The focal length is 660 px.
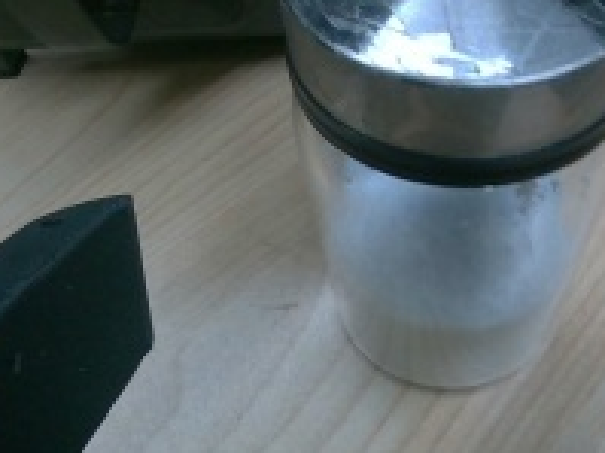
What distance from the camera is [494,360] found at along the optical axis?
0.512 ft

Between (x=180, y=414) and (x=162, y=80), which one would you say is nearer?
(x=180, y=414)

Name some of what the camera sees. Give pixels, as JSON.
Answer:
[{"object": "small glass shaker", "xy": [466, 126]}]

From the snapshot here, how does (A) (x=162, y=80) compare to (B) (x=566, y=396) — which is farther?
(A) (x=162, y=80)

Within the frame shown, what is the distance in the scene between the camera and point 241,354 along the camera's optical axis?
18.8 centimetres

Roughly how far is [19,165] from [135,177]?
0.04 meters

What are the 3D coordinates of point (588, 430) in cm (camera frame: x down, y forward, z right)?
(5.2, 15.9, 7.3)

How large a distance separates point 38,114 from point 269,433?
0.493 feet

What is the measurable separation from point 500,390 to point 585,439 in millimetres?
24

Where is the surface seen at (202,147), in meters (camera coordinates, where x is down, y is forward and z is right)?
(-0.027, 0.233, -0.033)

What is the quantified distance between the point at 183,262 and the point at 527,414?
0.359 ft

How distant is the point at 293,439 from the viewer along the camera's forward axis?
172 mm

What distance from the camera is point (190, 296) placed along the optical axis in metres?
0.20

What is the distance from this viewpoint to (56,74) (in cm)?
26.4

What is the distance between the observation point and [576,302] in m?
0.18

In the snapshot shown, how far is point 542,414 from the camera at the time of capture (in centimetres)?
16.3

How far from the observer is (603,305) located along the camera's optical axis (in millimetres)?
176

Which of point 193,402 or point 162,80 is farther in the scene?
point 162,80
